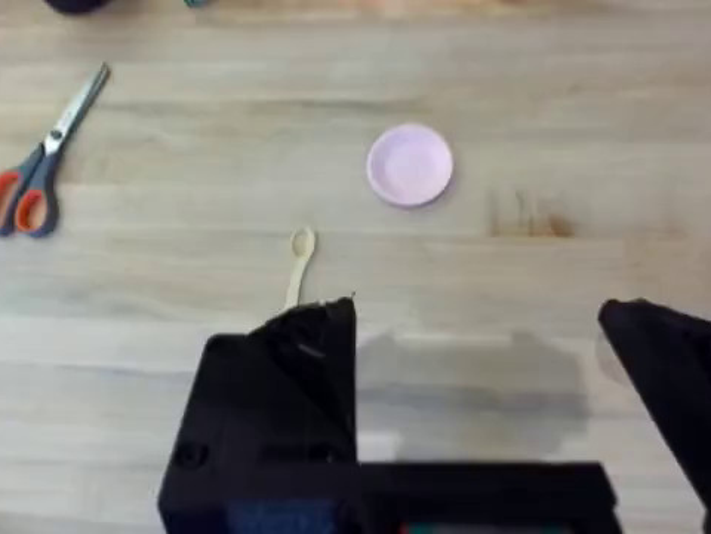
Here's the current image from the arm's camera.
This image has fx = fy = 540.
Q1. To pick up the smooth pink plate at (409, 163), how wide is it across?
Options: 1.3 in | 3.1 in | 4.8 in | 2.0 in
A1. 3.1 in

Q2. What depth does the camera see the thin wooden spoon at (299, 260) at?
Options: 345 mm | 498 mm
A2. 498 mm

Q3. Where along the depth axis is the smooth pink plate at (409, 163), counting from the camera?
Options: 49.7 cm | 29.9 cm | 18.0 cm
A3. 49.7 cm

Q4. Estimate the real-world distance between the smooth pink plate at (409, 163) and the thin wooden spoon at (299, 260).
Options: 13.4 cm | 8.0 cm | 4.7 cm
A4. 13.4 cm

